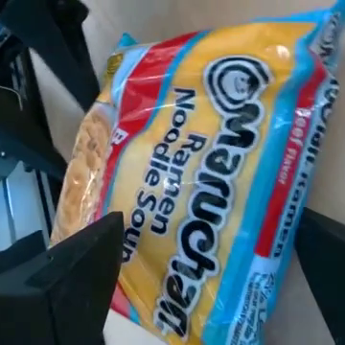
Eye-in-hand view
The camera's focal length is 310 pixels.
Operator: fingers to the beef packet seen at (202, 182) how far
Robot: approx 0.9in
